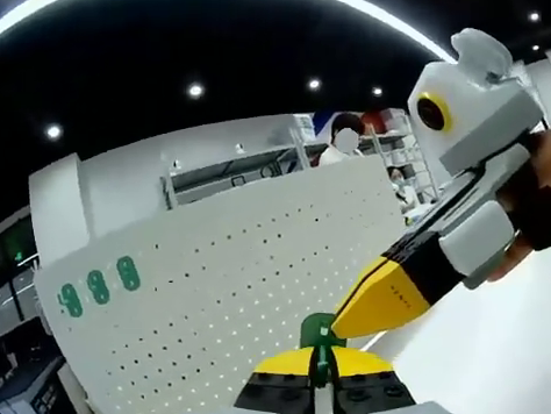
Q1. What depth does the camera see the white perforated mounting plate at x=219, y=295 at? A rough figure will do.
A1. That's 32 cm.

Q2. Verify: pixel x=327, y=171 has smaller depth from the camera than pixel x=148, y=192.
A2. Yes.

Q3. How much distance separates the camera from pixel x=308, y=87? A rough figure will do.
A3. 345 cm, roughly.

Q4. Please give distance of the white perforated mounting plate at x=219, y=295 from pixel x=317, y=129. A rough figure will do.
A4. Looks like 385 cm.

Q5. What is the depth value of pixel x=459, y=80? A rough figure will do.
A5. That's 9 cm.

